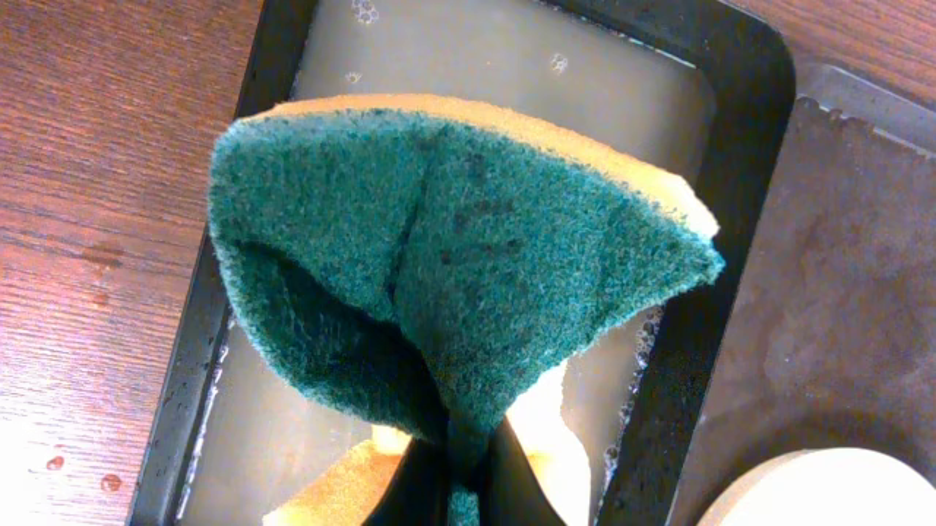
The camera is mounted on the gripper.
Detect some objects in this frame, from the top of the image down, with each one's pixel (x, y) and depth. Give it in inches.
black tray: [748, 66]; 7.6 in
white round object: [851, 487]; 9.9 in

